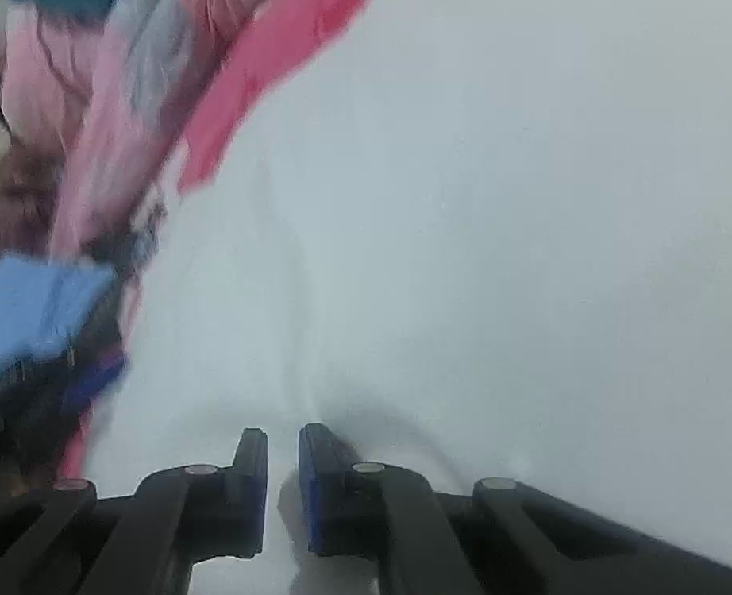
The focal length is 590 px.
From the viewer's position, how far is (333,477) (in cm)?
10.2

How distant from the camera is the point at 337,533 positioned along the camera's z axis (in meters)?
0.094

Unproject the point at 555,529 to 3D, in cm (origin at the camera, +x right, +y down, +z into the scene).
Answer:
(2.9, 3.4, 8.1)

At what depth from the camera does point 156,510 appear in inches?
3.13

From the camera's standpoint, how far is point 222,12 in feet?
1.948

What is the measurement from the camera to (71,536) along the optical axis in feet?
0.234

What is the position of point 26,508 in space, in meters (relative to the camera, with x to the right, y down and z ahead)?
(-0.050, 0.032, 0.075)

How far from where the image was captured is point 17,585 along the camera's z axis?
5.4cm

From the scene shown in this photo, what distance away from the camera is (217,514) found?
0.303ft

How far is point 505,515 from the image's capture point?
8.2 centimetres

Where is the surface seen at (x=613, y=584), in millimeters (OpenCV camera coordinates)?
(31, 34, 61)

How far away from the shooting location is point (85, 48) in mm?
710
